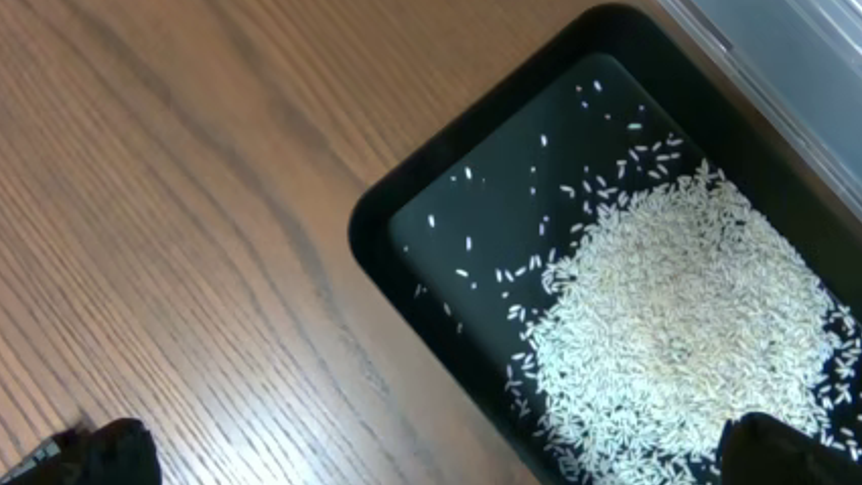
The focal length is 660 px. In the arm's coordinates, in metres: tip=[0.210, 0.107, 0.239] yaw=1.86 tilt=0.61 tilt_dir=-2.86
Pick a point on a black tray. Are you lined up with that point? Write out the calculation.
Black tray: pixel (431, 218)
Where the gripper would land, going straight down: (431, 356)
Gap right in the image ≈ 0.000 m
Gap up in the image ≈ 0.072 m
Image right, in the arm's axes = (cos(yaw), sin(yaw)) = (cos(1.86), sin(1.86)) = (-0.285, 0.958)
Image up, in the arm's axes = (-sin(yaw), cos(yaw)) = (-0.958, -0.285)
Move = gap right × image right + gap up × image up = 0.000 × (-0.285, 0.958) + 0.072 × (-0.958, -0.285) = (-0.069, -0.021) m
New position = tip + move = (0.210, 0.107) + (-0.069, -0.021) = (0.141, 0.086) m
Length of the move = √((-0.069)² + (-0.021)²) = 0.072 m
Lined up (within 0.02 m)? 0.072 ≥ 0.02, so no
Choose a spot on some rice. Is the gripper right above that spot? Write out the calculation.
Rice: pixel (672, 329)
Where the gripper would land, going straight down: (431, 356)
Gap right in the image ≈ 0.123 m
Gap up in the image ≈ 0.014 m
Image right, in the arm's axes = (cos(yaw), sin(yaw)) = (cos(1.86), sin(1.86)) = (-0.285, 0.958)
Image up, in the arm's axes = (-sin(yaw), cos(yaw)) = (-0.958, -0.285)
Move = gap right × image right + gap up × image up = 0.123 × (-0.285, 0.958) + 0.014 × (-0.958, -0.285) = (-0.048, 0.114) m
New position = tip + move = (0.210, 0.107) + (-0.048, 0.114) = (0.162, 0.221) m
Length of the move = √((-0.048)² + 0.114²) = 0.124 m
Lined up (within 0.02 m)? 0.124 ≥ 0.02, so no
